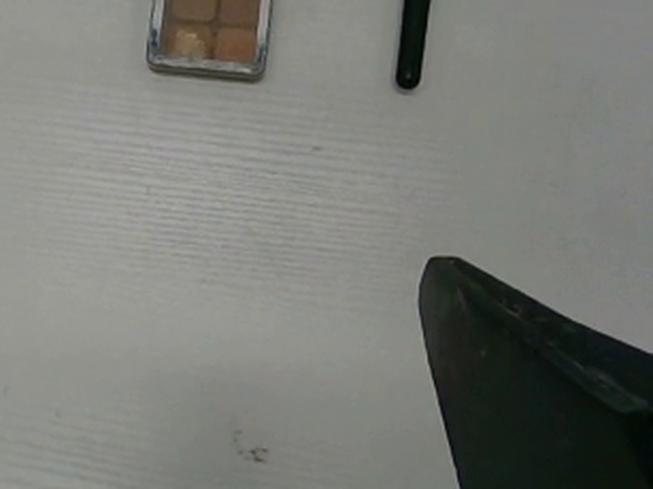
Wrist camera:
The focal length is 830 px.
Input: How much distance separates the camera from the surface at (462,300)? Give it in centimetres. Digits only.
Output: 13.4
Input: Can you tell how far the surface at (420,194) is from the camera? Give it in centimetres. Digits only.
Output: 36.2
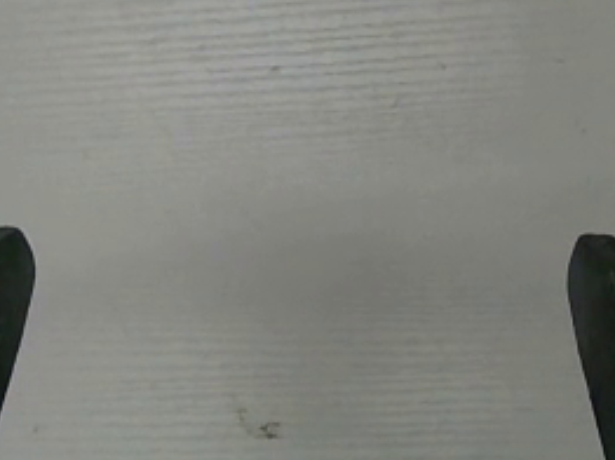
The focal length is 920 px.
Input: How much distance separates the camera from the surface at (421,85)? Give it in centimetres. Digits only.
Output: 32.3
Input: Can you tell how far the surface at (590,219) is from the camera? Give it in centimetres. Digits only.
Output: 32.6
